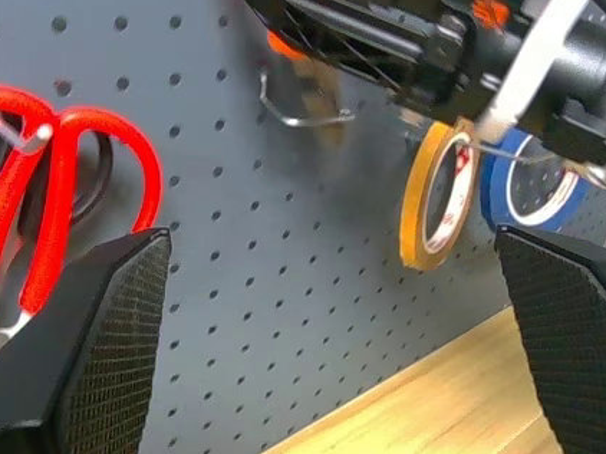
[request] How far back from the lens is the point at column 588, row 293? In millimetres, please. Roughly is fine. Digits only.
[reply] 80
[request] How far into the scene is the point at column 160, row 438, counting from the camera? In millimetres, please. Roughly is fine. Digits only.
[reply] 329
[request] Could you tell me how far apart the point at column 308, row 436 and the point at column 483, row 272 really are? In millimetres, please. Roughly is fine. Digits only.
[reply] 218
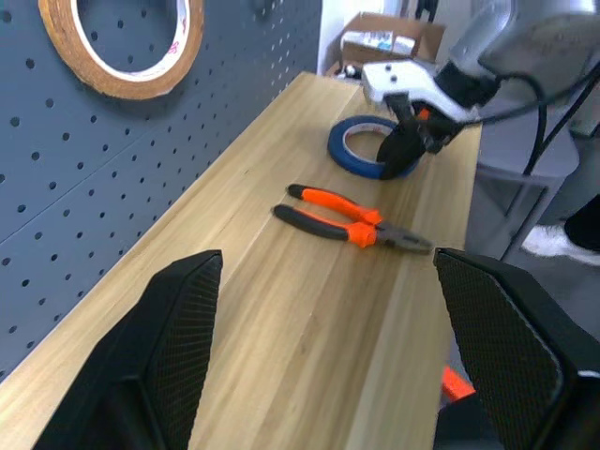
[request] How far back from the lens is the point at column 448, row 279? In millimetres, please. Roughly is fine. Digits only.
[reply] 100
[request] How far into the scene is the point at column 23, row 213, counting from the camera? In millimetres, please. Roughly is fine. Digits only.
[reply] 231
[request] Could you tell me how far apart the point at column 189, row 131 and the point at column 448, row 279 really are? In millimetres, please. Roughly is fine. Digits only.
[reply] 321
